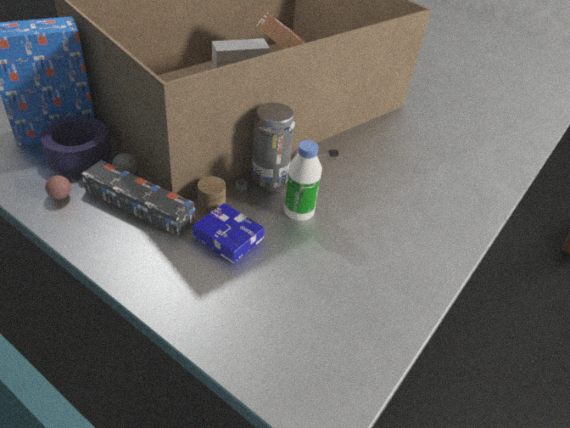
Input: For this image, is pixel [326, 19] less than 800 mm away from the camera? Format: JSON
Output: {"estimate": false}
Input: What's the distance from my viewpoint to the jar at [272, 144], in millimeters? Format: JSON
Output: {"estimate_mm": 825}
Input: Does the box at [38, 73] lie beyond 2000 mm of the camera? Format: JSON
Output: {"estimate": false}
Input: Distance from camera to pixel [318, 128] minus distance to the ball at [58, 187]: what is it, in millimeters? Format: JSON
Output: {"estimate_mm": 189}
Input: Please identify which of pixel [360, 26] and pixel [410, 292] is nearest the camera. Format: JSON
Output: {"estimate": "pixel [410, 292]"}
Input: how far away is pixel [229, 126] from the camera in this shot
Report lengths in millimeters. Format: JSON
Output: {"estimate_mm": 827}
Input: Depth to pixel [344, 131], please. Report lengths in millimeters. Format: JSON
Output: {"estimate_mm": 1054}
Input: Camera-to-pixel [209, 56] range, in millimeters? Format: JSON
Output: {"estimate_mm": 1212}
